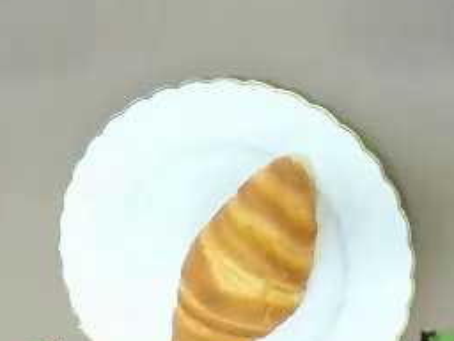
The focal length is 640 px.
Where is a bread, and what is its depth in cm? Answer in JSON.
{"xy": [249, 258], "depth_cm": 33.7}
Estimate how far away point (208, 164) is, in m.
0.374
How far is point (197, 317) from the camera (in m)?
0.360
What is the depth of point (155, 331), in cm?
40.6
